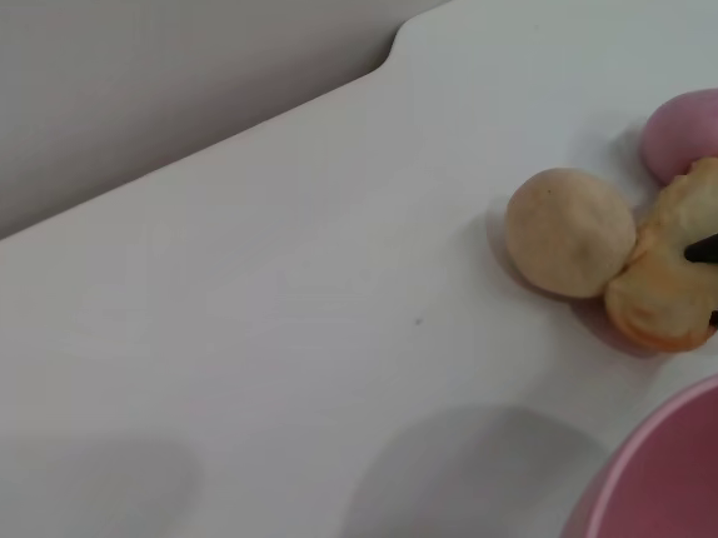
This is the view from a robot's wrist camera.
The image puts the small pink dome @ (x=704, y=131) at a depth of 41.6 cm.
The straight-line distance between the tan bread @ (x=654, y=293) and the small pink dome @ (x=704, y=131) is 12.8 cm.
Looking through the camera, the point at (x=273, y=6) is about 38.2 cm away.
The actual distance between the point at (x=239, y=184) and the point at (x=437, y=506) is close to 17.8 cm.
The estimated depth of the point at (x=472, y=260) from the camera is 38.0 cm.
Taking depth into account, the point at (x=273, y=6) and the point at (x=686, y=375) are 27.0 cm apart.
